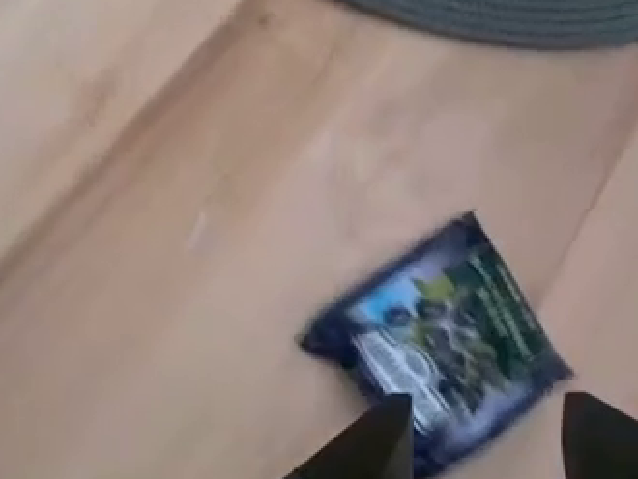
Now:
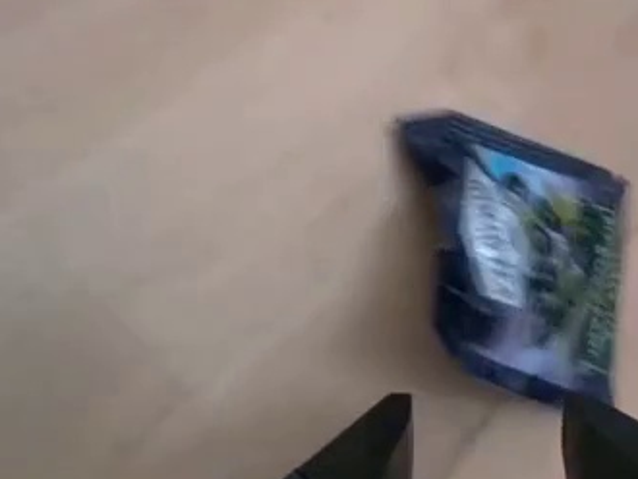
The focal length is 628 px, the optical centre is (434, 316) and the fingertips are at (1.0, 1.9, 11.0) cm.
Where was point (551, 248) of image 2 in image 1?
[446, 336]
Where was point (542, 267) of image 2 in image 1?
[446, 362]
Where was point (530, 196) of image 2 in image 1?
[409, 312]
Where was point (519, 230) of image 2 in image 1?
[414, 354]
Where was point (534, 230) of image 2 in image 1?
[425, 337]
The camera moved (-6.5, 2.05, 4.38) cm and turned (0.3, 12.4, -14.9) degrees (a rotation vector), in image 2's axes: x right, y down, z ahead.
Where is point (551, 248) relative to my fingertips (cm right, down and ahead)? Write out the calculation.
In image 1: (446, 336)
Lens distortion: small
Corrected for the turn = (446, 336) rotated by (-0.3, -12.4, 14.9) degrees = (304, 324)
Parallax in x = 304 - 551 = -247 px
Pixels from centre = 304 - 434 = -130 px
Depth = (focal length · move right - pixels from centre · move ahead) / parallax = (628 · (-6.5) - (-130) · 4.38) / (-247) = (-4082 - (-569.4)) / (-247) = -3512.6 / (-247) = 14.2 cm
Right of the camera = (x - centre x) · depth / focal length = (551 - 434) · 14.2 / 628 = 2.6 cm
Down from the camera = (y - centre y) · depth / focal length = (248 - 316) · 14.2 / 628 = -1.5 cm
Offset = (right, down, depth) - fingertips = (2.6, -1.5, 14.2) - (1.0, 1.9, 11.0) = (1.6, -3.4, 3.2) cm
Would closing now pinch that exact spot? no
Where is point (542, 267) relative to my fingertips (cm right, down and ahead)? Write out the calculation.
In image 1: (446, 362)
Lens distortion: small
Corrected for the turn = (446, 362) rotated by (-0.3, -12.4, 14.9) degrees = (297, 350)
Parallax in x = 297 - 542 = -245 px
Pixels from centre = 297 - 434 = -137 px
Depth = (focal length · move right - pixels from centre · move ahead) / parallax = (628 · (-6.5) - (-137) · 4.38) / (-245) = (-4082 - (-600.06)) / (-245) = -3481.94 / (-245) = 14.2 cm
Right of the camera = (x - centre x) · depth / focal length = (542 - 434) · 14.2 / 628 = 2.4 cm
Down from the camera = (y - centre y) · depth / focal length = (267 - 316) · 14.2 / 628 = -1.1 cm
Offset = (right, down, depth) - fingertips = (2.4, -1.1, 14.2) - (1.0, 1.9, 11.0) = (1.4, -3.0, 3.2) cm
Would closing now pinch that exact spot? no
